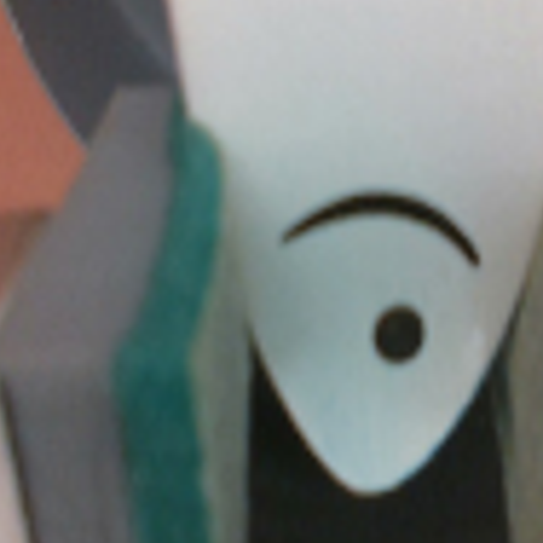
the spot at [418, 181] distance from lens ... 6.8cm
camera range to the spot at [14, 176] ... 19.3cm
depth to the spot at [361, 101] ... 6.6cm
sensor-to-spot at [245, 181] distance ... 7.1cm
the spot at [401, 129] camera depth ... 6.6cm
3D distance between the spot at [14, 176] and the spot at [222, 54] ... 14.2cm
